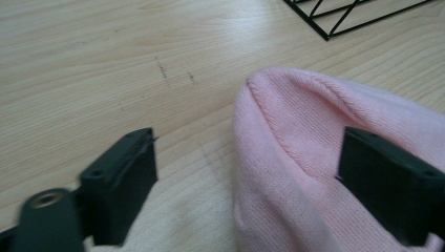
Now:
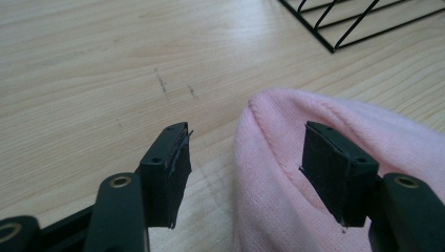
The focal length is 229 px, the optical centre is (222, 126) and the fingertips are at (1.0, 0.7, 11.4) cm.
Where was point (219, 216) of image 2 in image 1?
[220, 191]
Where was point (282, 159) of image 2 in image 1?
[279, 133]
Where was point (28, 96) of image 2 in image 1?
[33, 83]
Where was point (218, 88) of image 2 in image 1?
[217, 74]
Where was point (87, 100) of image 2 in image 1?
[90, 86]
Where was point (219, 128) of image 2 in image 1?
[219, 110]
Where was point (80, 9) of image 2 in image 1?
[81, 2]
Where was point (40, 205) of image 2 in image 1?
[47, 183]
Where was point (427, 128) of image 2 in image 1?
[425, 107]
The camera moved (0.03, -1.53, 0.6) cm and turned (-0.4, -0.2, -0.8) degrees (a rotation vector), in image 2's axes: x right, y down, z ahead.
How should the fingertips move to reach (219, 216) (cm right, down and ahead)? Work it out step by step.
In image 1: (220, 191)
Lens distortion: small
Corrected for the turn = (220, 191) rotated by (0.4, 0.2, 0.8) degrees = (220, 189)
Shift in y = 189 - 216 = -27 px
Pixels from centre = 189 - 126 = 63 px
Depth = (focal length * move down - pixels from centre * move ahead) / shift = (229 * (-1.53) - 63 * 0.6) / (-27) = (-350.37 - 37.8) / (-27) = -388.17 / (-27) = 14.4 cm
Right of the camera = (x - centre x) * depth / focal length = (219 - 222) * 14.4 / 229 = -0.2 cm
Down from the camera = (y - centre y) * depth / focal length = (216 - 126) * 14.4 / 229 = 5.7 cm
Offset = (right, down, depth) - fingertips = (-0.2, 5.7, 14.4) - (1.0, 0.7, 11.4) = (-1.2, 5.0, 3.0) cm
Between the fingers? no
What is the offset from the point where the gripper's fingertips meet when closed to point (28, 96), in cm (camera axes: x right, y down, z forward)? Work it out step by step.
In image 1: (33, 83)
Lens distortion: small
Corrected for the turn = (33, 83) rotated by (0.4, 0.2, 0.8) degrees = (35, 79)
Shift in y = 79 - 96 = -17 px
Pixels from centre = 79 - 126 = -47 px
Depth = (focal length * move down - pixels from centre * move ahead) / shift = (229 * (-1.53) - (-47) * 0.6) / (-17) = (-350.37 - (-28.2)) / (-17) = -322.17 / (-17) = 19.0 cm
Right of the camera ≈ -16.3 cm
Down from the camera ≈ -2.5 cm
Offset = (right, down, depth) - fingertips = (-16.3, -2.5, 19.0) - (1.0, 0.7, 11.4) = (-17.3, -3.2, 7.6) cm
Between the fingers? no
